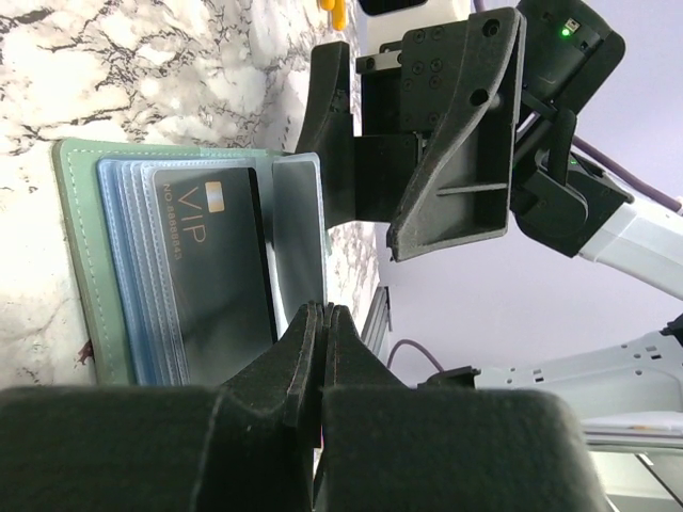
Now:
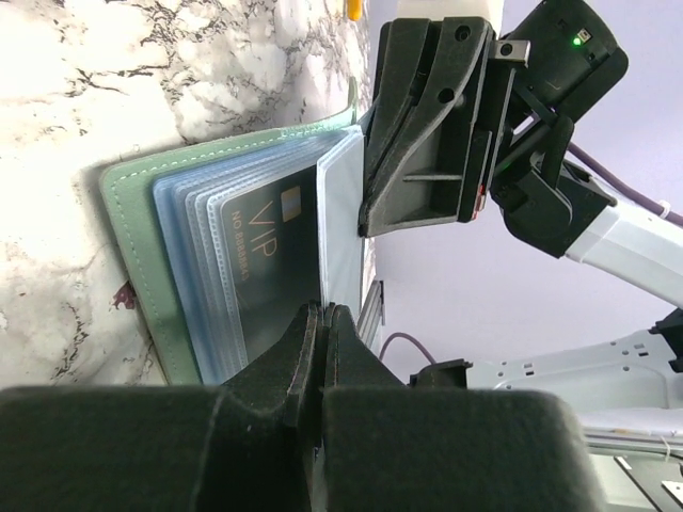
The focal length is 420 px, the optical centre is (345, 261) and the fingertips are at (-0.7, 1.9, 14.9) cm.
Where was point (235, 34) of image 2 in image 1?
[205, 63]
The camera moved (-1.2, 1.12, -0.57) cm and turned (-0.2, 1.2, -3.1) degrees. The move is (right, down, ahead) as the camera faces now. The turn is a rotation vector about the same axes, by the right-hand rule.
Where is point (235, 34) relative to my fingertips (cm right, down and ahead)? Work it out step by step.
Same point in image 1: (205, 63)
Lens distortion: small
Corrected for the turn = (205, 63) rotated by (0.2, -1.2, 3.1) degrees = (206, 52)
Parallax in x = 206 - 235 = -29 px
Pixels from centre = 206 - 345 = -139 px
Depth = (focal length × move right - pixels from centre × move ahead) / parallax = (420 × (-1.2) - (-139) × (-0.57)) / (-29) = (-504 - 79.23) / (-29) = -583.23 / (-29) = 20.1 cm
Right of the camera = (x - centre x) × depth / focal length = (235 - 345) × 20.1 / 420 = -5.3 cm
Down from the camera = (y - centre y) × depth / focal length = (34 - 261) × 20.1 / 420 = -10.9 cm
From the fingertips = (right, down, depth) - fingertips = (-5.3, -10.9, 20.1) - (-0.7, 1.9, 14.9) = (-4.6, -12.8, 5.2) cm
Between the fingers? no
